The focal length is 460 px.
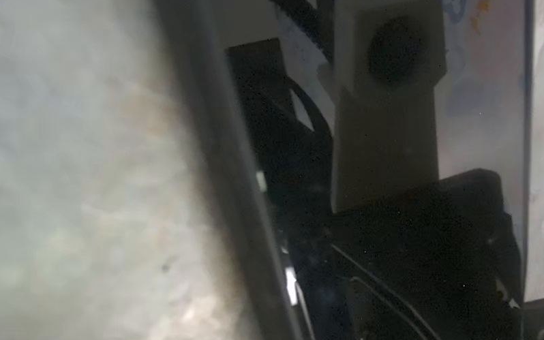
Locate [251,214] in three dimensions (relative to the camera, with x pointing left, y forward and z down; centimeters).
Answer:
(0.2, 6.9, 0.6)

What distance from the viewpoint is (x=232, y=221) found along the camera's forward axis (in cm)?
7.0

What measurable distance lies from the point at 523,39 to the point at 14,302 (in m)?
0.107

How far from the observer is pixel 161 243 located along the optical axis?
0.211ft

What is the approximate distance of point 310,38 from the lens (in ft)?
0.234

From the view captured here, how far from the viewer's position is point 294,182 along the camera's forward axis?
71mm

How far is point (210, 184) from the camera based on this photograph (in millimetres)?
68

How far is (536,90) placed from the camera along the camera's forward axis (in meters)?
0.127

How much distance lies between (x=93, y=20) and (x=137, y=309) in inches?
1.23

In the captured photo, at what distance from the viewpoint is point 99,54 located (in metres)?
0.060

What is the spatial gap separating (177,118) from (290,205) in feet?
0.060

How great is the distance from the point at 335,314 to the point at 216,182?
0.029m

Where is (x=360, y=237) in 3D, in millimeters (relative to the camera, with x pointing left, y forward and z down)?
(-15, 79, 11)

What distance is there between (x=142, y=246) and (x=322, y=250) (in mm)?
27

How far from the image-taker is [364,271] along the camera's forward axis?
8.0 centimetres

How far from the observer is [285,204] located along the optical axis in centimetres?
7.1

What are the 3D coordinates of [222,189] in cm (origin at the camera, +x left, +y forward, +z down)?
(0.6, 6.9, 0.3)
